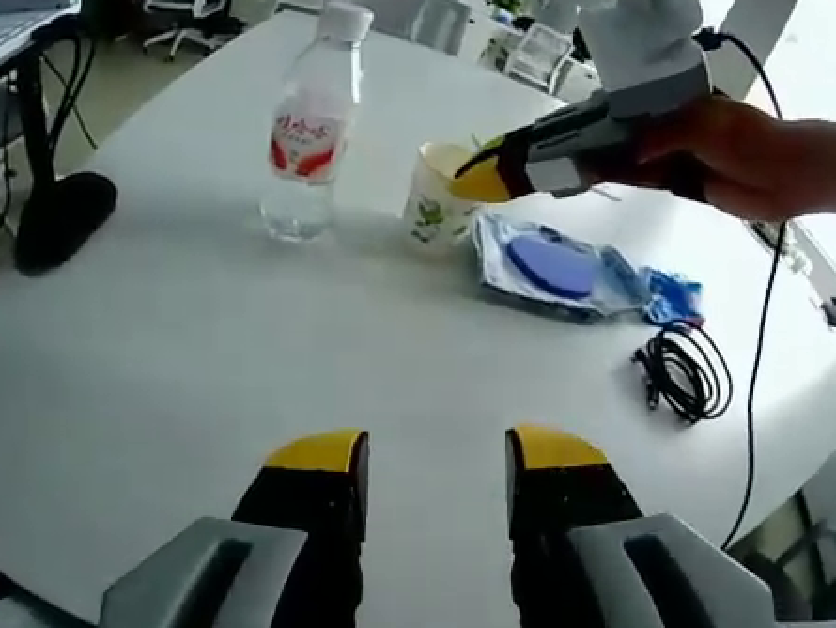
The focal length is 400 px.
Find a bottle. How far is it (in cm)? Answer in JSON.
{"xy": [320, 106], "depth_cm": 21.8}
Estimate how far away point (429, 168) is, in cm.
29.2
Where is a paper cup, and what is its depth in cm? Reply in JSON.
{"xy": [436, 219], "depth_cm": 31.0}
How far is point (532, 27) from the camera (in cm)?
289.7
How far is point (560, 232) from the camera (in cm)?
46.9
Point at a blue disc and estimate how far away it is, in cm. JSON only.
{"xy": [553, 266], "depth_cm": 38.4}
